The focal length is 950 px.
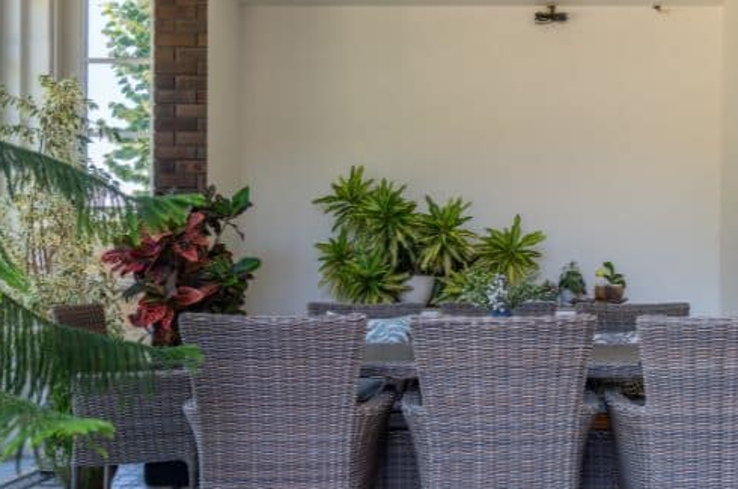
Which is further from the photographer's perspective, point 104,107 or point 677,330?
point 104,107

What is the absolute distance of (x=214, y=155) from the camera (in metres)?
5.98

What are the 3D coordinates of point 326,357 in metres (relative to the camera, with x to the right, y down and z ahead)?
(-0.12, 0.33, 2.77)

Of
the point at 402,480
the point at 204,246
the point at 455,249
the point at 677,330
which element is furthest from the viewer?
the point at 455,249

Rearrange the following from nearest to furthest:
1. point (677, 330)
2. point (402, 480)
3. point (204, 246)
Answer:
point (677, 330) → point (402, 480) → point (204, 246)

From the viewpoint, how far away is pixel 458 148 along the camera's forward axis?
6.39 metres

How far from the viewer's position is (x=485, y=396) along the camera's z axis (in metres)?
2.78

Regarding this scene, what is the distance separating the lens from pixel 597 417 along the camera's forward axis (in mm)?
3411

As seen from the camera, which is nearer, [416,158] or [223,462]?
[223,462]

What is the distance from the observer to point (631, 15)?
6241mm

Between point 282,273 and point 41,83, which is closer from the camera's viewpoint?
point 41,83

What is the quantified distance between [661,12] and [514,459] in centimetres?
433

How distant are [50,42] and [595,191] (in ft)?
11.5

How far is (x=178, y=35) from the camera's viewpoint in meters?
5.88

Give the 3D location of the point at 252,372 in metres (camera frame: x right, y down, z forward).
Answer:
(-0.33, 0.37, 2.81)

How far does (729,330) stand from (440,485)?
978 mm

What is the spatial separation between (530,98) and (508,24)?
516 mm

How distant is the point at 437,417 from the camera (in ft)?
9.26

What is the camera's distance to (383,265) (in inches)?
236

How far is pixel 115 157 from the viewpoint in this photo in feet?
20.4

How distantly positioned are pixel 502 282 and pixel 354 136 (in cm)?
271

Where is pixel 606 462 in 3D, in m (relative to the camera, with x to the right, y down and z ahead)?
(0.81, 0.75, 3.16)

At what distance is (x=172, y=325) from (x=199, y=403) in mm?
1820
